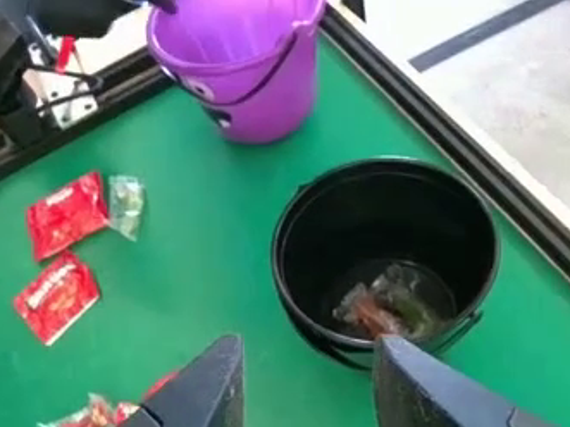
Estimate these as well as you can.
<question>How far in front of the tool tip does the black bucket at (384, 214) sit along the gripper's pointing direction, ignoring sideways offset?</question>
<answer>Approximately 13.1in</answer>
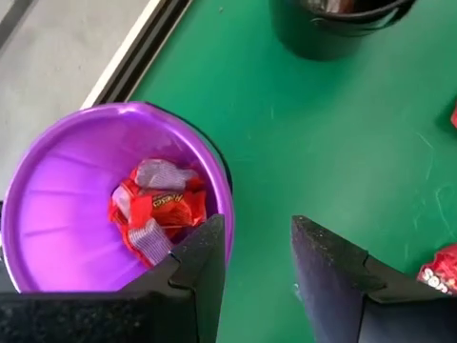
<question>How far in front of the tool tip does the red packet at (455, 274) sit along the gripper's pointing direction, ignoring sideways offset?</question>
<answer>Approximately 6.0in</answer>
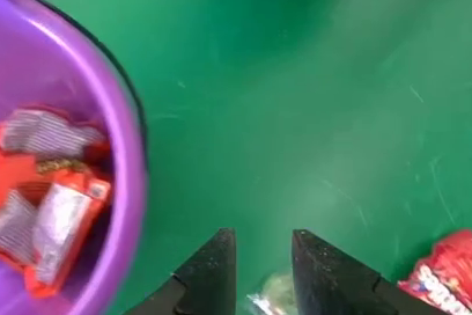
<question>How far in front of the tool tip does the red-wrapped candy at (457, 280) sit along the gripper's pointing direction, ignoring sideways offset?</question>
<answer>Approximately 5.3in</answer>
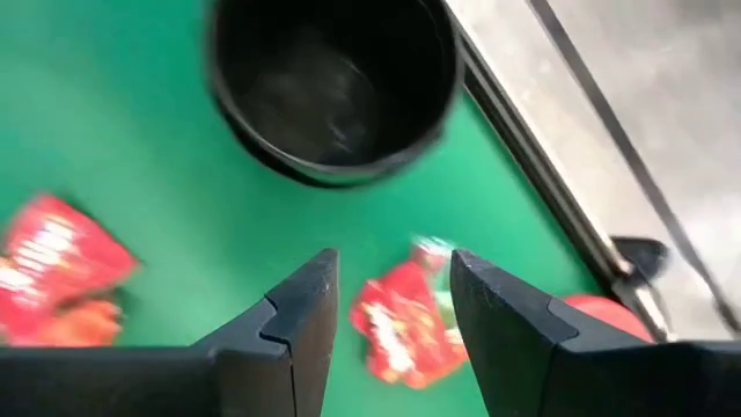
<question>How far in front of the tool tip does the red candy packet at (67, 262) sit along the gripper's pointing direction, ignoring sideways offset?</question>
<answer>Approximately 4.9in</answer>
